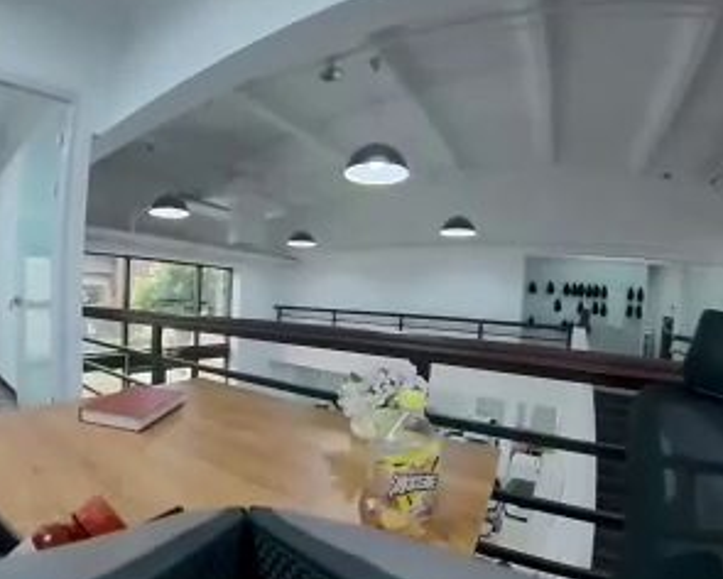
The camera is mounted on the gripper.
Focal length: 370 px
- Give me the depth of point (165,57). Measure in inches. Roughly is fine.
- 67 in or so.
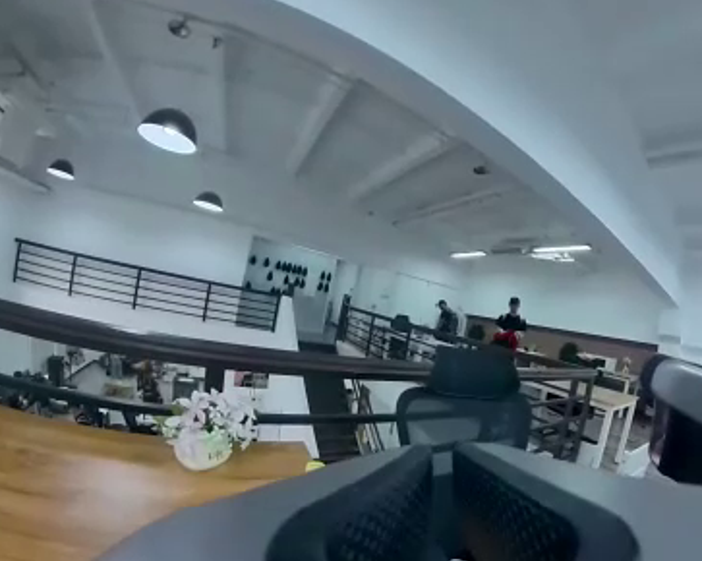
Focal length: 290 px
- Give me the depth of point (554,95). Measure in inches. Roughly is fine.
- 58 in or so.
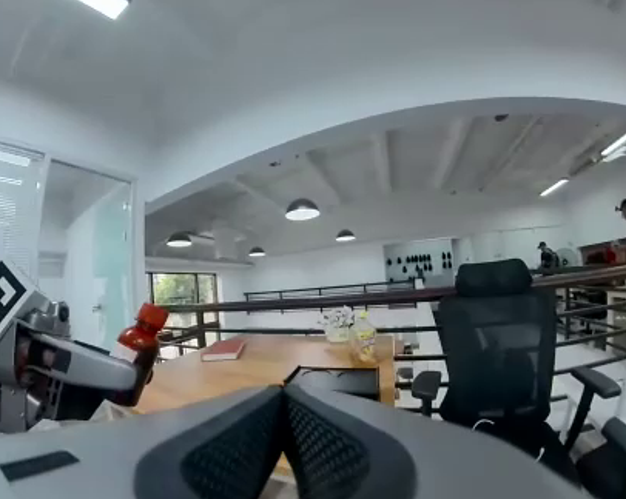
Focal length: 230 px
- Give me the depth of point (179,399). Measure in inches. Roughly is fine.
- 21 in or so.
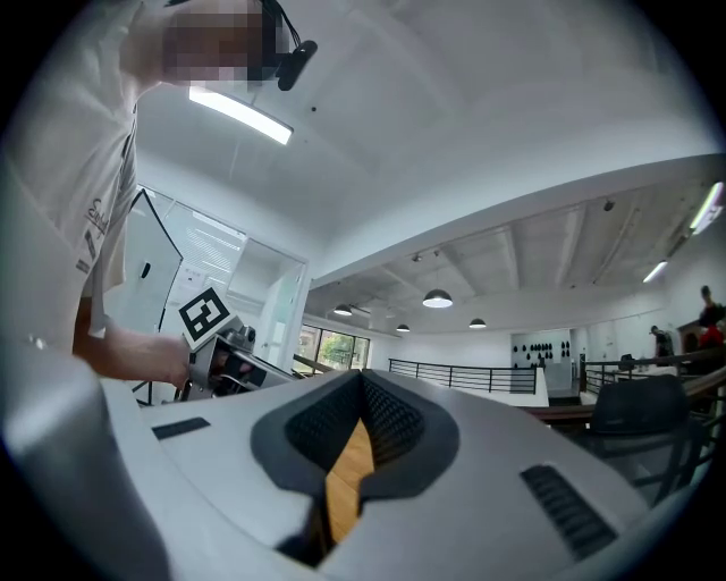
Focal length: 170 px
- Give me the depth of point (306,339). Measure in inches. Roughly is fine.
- 222 in or so.
